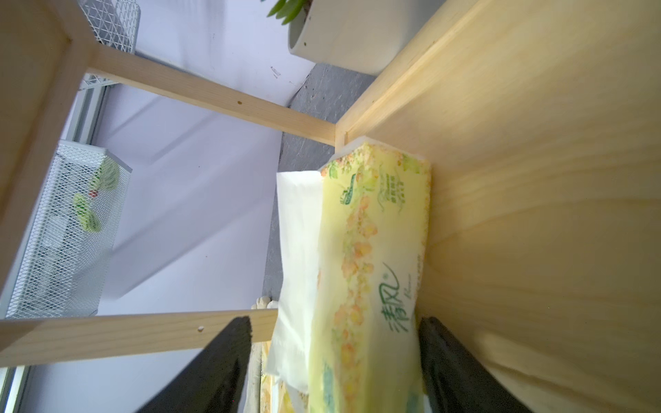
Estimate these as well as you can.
Please report the distance between the lens and the point at column 547, row 304. Report lengths in centimeters.
Answer:
7.3
I need to know which is nearer the camera, the point at column 473, row 33 or the pack @ column 372, row 268.
Answer:
pack @ column 372, row 268
Where along the depth axis is the point at column 179, row 98, counting from the camera? Report lengths in centimeters.
Answer:
16.5
I want to know how far the point at column 414, row 47 is from the camera. Report lengths in centimeters.
Answer:
14.0
Tell me which of the point at column 451, row 116 and the point at column 403, row 15 is more distant from the lens.
Answer:
point at column 403, row 15
Can you tell how far the point at column 541, row 302 is from the camera? Report lengths in centimeters.
Answer:
7.5
